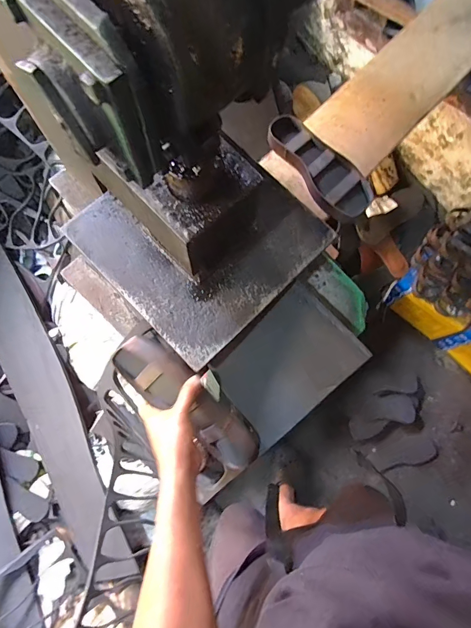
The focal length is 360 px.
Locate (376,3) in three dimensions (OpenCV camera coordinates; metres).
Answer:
(0.338, -0.743, 0.872)

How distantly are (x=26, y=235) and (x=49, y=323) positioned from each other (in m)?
0.277

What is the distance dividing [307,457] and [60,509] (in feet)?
2.698

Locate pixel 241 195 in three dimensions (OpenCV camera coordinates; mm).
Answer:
(7, -135, 417)

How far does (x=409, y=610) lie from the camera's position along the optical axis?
0.763 ft

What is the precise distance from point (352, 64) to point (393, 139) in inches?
19.62

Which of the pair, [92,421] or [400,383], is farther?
[400,383]

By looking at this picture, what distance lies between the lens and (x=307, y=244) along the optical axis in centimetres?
55.1

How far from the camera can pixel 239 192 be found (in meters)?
0.415

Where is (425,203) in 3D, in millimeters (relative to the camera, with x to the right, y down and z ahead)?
(621, -363, 1192)

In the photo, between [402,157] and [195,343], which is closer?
[195,343]

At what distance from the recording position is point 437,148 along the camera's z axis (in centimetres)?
105.3

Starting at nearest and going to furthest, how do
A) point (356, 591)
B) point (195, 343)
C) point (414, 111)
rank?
point (356, 591) → point (195, 343) → point (414, 111)

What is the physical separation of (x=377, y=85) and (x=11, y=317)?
1.171 m

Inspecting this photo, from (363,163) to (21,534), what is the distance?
138.7 centimetres

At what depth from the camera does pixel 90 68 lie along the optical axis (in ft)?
0.698

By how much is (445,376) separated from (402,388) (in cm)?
17.4

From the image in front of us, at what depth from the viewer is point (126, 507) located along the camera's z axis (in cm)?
112.2

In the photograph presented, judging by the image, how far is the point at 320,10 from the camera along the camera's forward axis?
101.2cm

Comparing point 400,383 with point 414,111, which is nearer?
point 414,111

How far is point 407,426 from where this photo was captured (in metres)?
1.290

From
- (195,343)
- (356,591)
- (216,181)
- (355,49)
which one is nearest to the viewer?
(356,591)

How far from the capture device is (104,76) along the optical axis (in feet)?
0.692
